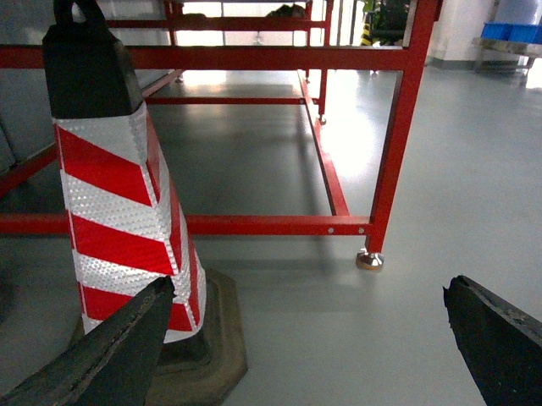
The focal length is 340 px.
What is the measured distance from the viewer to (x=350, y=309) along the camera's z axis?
0.815m

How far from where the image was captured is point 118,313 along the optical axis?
7.8 cm

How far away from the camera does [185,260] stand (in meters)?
0.606

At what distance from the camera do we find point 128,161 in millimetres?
477

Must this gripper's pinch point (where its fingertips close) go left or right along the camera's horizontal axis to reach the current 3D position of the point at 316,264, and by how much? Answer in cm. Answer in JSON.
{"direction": "right", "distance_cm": 10.1}

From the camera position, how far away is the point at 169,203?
560mm

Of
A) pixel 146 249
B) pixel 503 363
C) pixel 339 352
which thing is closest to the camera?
pixel 503 363

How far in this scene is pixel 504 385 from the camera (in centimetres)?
7.9

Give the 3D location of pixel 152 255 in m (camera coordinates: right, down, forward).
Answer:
(-0.200, 0.074, 0.542)

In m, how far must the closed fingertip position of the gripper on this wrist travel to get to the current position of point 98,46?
0.457

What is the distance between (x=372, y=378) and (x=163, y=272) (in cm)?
45.2

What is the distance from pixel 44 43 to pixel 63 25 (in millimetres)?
33

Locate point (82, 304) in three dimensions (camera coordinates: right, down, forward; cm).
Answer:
(-32.5, 15.9, 56.2)

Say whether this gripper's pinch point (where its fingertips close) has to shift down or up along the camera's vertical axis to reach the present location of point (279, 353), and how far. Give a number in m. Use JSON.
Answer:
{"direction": "down", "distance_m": 0.280}

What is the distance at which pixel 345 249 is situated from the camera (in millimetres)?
1017

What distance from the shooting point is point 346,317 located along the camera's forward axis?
0.797 meters

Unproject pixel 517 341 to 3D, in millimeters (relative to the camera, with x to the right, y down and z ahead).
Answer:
(54, 29, 75)

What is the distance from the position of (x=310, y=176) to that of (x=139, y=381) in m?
1.389

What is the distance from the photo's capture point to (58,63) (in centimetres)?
41.9

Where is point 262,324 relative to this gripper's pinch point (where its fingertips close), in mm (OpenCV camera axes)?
(-44, 241, 677)

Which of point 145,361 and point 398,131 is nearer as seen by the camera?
point 145,361

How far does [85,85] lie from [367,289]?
0.749 metres

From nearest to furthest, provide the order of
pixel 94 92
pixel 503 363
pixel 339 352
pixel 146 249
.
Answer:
pixel 503 363
pixel 94 92
pixel 146 249
pixel 339 352

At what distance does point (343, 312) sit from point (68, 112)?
680 millimetres

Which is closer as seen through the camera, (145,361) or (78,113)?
(145,361)

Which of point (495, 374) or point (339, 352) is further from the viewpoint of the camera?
point (339, 352)

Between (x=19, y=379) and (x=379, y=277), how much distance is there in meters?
0.835
